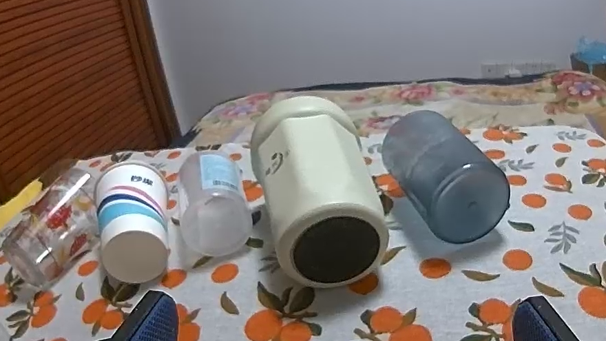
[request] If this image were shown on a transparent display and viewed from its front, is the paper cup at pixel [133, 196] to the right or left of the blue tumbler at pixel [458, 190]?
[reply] left
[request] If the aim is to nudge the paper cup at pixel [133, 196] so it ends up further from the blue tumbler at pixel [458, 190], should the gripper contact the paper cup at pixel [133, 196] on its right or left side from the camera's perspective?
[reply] right
